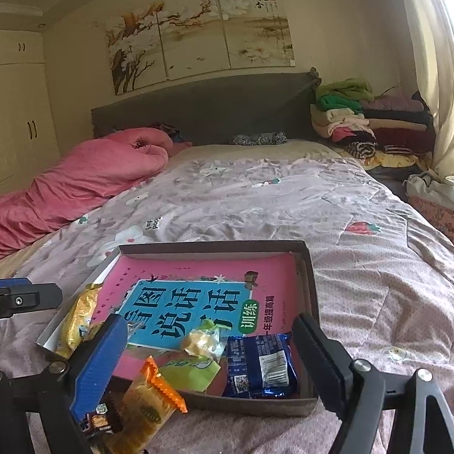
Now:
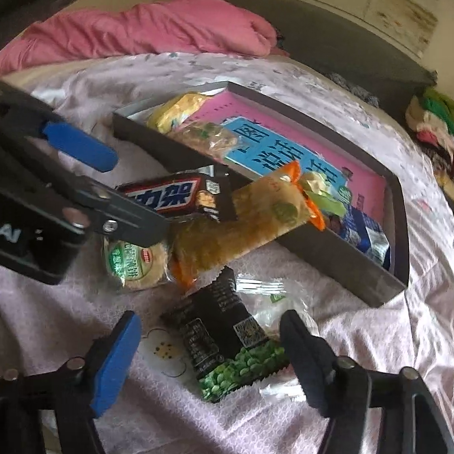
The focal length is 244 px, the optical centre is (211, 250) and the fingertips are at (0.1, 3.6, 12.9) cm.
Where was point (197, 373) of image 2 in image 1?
out of view
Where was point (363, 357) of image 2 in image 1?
out of view
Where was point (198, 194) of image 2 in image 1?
[92, 420]
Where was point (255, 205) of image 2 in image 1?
[132, 412]
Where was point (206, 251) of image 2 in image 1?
[123, 449]
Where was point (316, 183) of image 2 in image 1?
[194, 346]
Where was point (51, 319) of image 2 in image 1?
out of view
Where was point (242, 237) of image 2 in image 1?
[135, 438]
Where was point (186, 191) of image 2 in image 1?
[85, 419]
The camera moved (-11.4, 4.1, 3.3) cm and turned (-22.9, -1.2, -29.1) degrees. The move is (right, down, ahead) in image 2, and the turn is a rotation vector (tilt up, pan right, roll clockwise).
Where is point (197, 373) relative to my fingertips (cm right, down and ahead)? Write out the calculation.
Match in image 1: out of view, so can't triangulate
Estimated depth ≈ 11.2 cm
Right of the camera ≈ -0.7 cm
Down from the camera ≈ 6.2 cm
From the fingertips = (right, down, depth) - fingertips = (-0.7, 6.2, 11.2) - (0.1, 3.6, 12.9) = (-0.8, 2.6, -1.7) cm
Would the fingertips close on that exact spot? no
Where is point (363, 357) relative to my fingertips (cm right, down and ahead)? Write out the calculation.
Match in image 1: out of view, so can't triangulate
Estimated depth ≈ 13.4 cm
Right of the camera ≈ 10.7 cm
Down from the camera ≈ 7.5 cm
From the fingertips = (right, down, depth) - fingertips = (10.7, 7.5, 13.4) - (0.1, 3.6, 12.9) = (10.6, 3.9, 0.5) cm
Would the fingertips close on that exact spot? no
